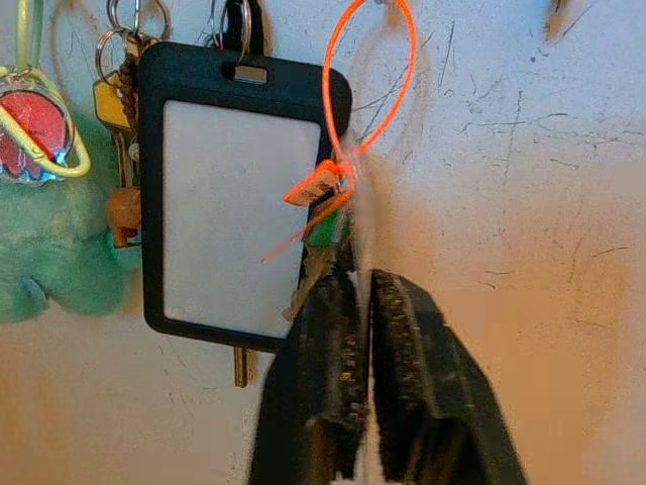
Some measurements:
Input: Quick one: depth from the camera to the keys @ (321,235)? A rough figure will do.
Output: 0.11 meters
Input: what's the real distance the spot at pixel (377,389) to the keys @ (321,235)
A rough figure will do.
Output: 0.05 meters
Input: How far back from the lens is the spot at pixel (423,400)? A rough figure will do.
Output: 0.07 meters
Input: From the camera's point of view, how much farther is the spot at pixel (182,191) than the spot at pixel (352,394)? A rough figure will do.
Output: 0.06 meters
